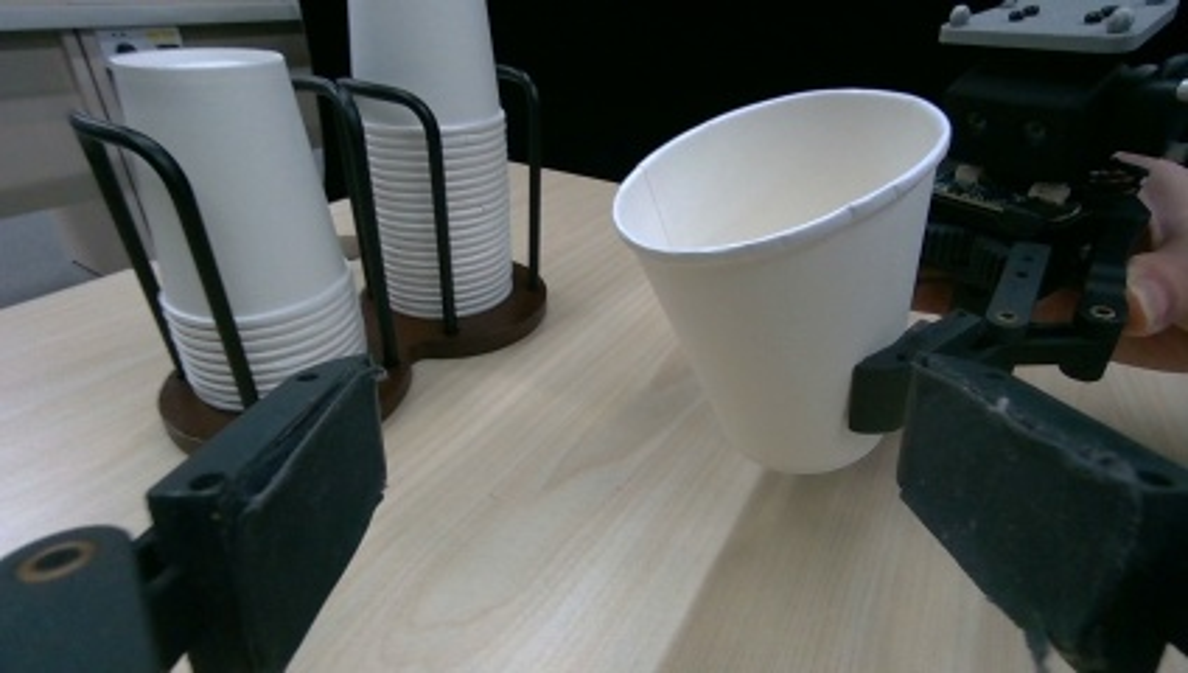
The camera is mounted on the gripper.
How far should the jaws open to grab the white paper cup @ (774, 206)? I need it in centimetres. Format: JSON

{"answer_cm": 7.3}

